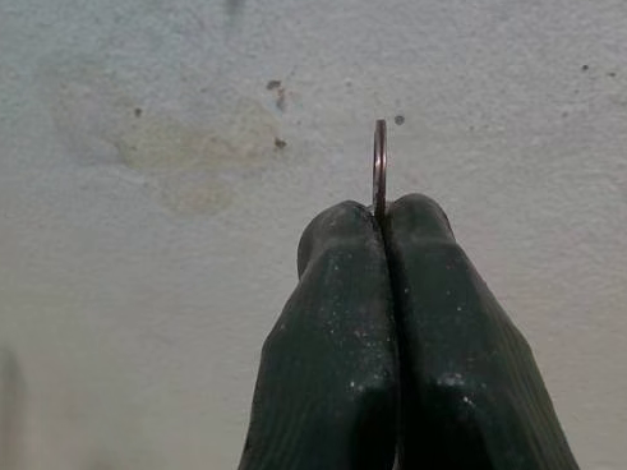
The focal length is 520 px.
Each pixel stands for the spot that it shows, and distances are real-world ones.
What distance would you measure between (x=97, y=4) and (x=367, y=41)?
0.350 feet

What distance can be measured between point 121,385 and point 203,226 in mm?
139

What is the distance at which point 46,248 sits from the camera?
28.0 centimetres

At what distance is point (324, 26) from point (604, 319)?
0.17 meters

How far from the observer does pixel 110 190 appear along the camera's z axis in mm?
248

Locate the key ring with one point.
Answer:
(379, 164)

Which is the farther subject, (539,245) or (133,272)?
(133,272)

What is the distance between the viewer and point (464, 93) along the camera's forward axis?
179 millimetres

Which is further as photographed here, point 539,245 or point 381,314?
point 539,245

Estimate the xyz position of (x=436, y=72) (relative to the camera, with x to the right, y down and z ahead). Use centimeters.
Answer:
(4.4, -5.8, 17.8)

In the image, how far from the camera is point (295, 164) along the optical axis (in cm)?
21.4

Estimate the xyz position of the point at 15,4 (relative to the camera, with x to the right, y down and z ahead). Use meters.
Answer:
(-0.120, -0.093, 0.207)

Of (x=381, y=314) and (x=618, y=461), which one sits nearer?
(x=381, y=314)

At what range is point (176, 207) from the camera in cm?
24.2

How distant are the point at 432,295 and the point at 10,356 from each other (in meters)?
0.35

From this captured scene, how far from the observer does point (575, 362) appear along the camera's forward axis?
22.4 centimetres

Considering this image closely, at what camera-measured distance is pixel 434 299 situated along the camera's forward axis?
6.6cm

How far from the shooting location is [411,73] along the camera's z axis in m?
0.18
